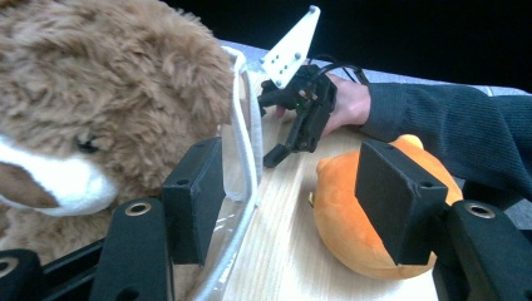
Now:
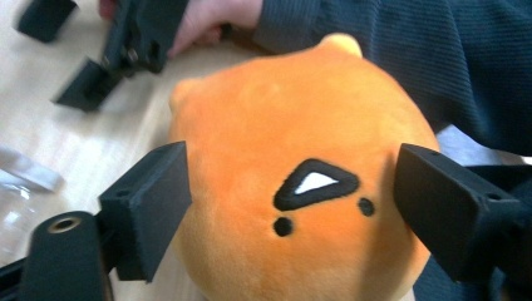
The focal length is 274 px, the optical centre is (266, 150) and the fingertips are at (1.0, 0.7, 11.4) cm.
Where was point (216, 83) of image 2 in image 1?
[343, 159]
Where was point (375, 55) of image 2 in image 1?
[446, 141]
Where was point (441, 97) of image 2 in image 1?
[499, 172]
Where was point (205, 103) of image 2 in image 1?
[338, 169]
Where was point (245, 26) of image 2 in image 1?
[357, 124]
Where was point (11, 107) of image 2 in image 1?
[237, 161]
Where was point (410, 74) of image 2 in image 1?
[473, 154]
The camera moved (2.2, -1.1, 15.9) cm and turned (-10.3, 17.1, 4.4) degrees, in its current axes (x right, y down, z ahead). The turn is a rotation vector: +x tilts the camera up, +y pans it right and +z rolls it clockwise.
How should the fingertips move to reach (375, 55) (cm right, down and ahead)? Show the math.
Same point in image 1: (446, 141)
Lens distortion: small
With the camera's turn undone = (446, 141) rotated by (10.3, -17.1, -4.4) degrees = (346, 86)
Shift in y = 86 - 55 = 31 px
Pixels from centre = 86 - 150 = -64 px
Depth = (focal length * move down - pixels from centre * move ahead) / shift = (274 * (-1.1) - (-64) * 15.9) / 31 = (-301.4 - (-1017.6)) / 31 = 716.2 / 31 = 23.1 cm
Right of the camera ~ 9.4 cm
Down from the camera ~ -8.1 cm
From the fingertips = (right, down, depth) - fingertips = (9.4, -8.1, 23.1) - (1.0, 0.7, 11.4) = (8.4, -8.8, 11.7) cm
Between the fingers? no
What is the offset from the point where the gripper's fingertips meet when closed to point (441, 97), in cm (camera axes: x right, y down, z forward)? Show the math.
Same point in image 1: (499, 172)
Lens distortion: small
With the camera's turn undone = (499, 172) rotated by (10.3, -17.1, -4.4) degrees = (384, 111)
Shift in x = 384 - 441 = -57 px
Pixels from centre = 384 - 266 = 118 px
Depth = (focal length * move right - pixels from centre * move ahead) / shift = (274 * 2.2 - 118 * 15.9) / (-57) = (602.8 - 1876.2) / (-57) = -1273.4 / (-57) = 22.3 cm
Right of the camera ~ 14.5 cm
Down from the camera ~ -4.5 cm
From the fingertips = (right, down, depth) - fingertips = (14.5, -4.5, 22.3) - (1.0, 0.7, 11.4) = (13.5, -5.2, 10.9) cm
Between the fingers? no
